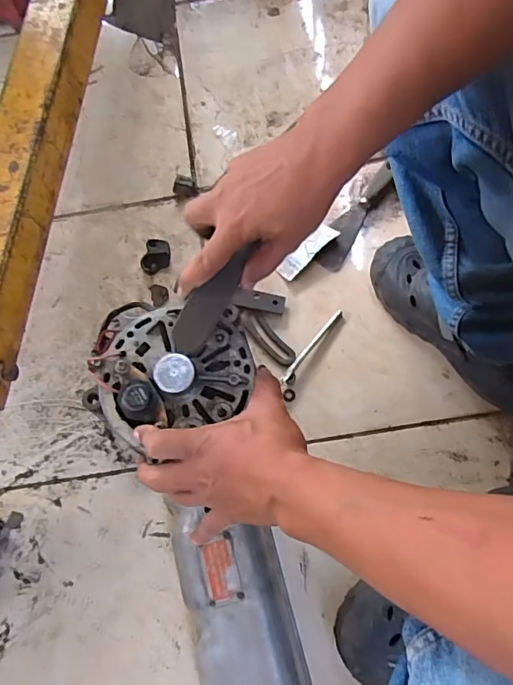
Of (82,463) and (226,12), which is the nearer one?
(82,463)

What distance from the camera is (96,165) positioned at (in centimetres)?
80.4

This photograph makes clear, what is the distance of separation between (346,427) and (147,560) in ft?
0.986

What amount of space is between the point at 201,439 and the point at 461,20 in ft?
1.038

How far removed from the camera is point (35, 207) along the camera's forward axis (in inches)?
24.17

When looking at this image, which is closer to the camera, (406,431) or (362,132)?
(362,132)

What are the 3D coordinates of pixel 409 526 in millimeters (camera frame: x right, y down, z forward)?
(77, 93, 250)

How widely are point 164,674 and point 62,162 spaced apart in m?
0.652

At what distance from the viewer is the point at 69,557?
61.3 cm

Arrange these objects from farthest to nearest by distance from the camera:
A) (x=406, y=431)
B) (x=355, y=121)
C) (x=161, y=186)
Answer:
1. (x=161, y=186)
2. (x=406, y=431)
3. (x=355, y=121)

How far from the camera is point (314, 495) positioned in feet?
1.000

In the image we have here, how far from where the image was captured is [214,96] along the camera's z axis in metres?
0.829

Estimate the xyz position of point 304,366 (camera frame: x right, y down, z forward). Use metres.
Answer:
(0.064, 0.033, 0.667)

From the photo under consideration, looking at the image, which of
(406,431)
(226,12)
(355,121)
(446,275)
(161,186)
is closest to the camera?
(355,121)

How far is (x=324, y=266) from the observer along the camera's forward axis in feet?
2.319

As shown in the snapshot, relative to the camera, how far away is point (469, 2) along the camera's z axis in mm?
272

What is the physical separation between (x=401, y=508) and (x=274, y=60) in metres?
0.810

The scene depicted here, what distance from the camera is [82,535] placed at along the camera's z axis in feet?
2.040

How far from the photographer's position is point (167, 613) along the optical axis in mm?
590

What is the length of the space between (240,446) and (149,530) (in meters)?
0.328

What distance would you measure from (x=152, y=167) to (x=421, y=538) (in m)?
0.713

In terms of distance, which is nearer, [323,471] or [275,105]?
[323,471]

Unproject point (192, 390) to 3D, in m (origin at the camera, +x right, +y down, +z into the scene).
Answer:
(-0.055, 0.042, 0.425)
